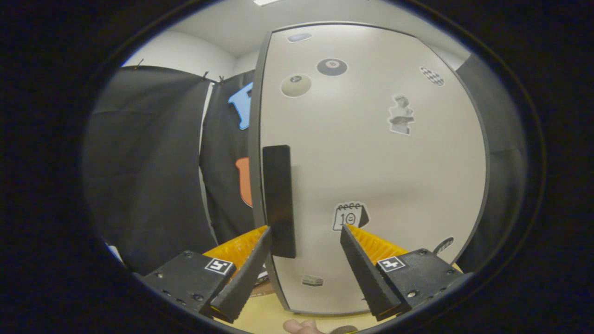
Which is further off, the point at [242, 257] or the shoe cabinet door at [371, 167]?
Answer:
the shoe cabinet door at [371, 167]
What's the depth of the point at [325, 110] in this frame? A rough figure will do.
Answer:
about 19 cm
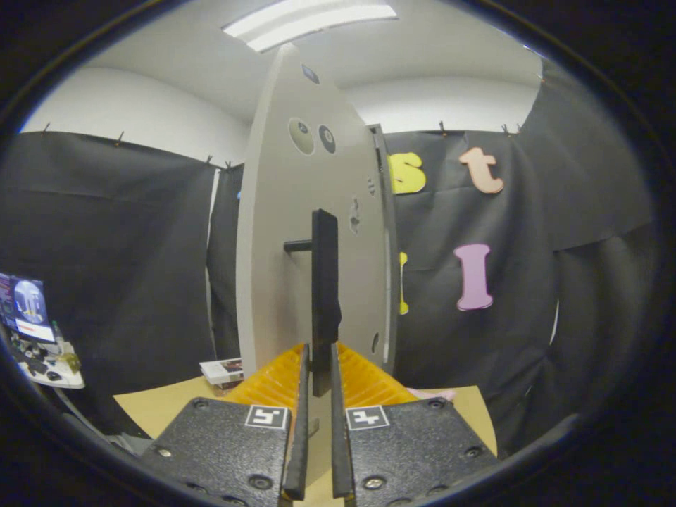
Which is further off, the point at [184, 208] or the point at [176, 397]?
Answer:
the point at [184, 208]
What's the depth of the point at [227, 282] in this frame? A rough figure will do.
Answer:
about 116 cm
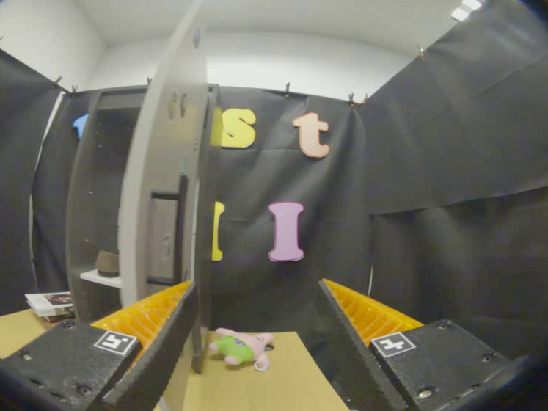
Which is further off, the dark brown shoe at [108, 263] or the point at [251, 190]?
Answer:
the point at [251, 190]
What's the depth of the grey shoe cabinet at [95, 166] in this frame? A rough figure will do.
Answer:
about 58 cm
